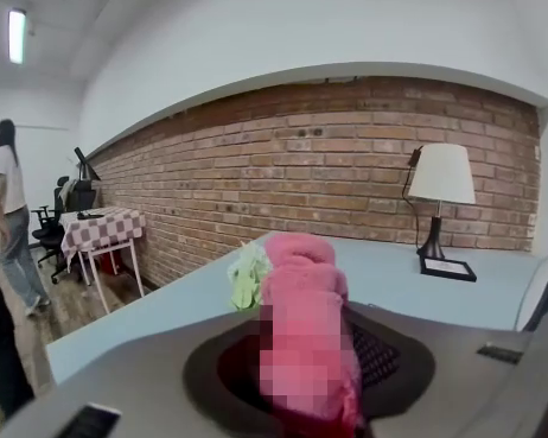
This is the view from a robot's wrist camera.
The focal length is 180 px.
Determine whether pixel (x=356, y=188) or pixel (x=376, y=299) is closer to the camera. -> pixel (x=376, y=299)
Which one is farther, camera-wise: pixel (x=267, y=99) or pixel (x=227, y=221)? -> pixel (x=227, y=221)
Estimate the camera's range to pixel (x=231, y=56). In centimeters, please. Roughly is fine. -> 65
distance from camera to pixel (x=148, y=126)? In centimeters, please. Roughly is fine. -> 119
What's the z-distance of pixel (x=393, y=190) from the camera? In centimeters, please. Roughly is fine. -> 59
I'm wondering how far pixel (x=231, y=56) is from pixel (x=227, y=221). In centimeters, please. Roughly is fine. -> 82
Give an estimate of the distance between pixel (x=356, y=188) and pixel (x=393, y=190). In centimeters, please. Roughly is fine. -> 15
